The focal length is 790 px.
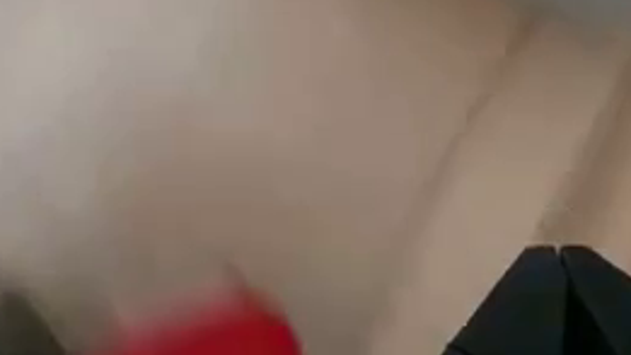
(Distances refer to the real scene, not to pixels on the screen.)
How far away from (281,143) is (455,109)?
0.208 feet

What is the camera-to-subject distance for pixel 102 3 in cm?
25.1

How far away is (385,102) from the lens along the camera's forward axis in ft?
0.893

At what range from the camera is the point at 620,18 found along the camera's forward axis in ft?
0.962

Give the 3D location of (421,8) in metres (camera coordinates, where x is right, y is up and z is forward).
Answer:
(0.038, 0.060, 0.274)

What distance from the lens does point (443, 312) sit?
0.282 m

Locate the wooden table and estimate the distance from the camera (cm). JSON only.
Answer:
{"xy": [56, 22], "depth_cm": 24.9}

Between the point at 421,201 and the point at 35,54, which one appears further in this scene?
the point at 421,201

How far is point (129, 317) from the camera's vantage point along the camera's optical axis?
25.8cm

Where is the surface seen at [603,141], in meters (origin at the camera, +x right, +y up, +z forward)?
(0.113, 0.014, 0.294)

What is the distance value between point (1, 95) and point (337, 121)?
0.326 feet

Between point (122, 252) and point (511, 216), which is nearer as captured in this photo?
point (122, 252)

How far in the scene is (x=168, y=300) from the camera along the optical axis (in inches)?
10.25

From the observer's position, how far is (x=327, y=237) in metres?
0.271

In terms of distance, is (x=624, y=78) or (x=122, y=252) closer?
(x=122, y=252)

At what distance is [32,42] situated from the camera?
24.8cm

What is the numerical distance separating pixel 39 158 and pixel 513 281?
193mm

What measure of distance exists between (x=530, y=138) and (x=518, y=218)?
0.030 meters
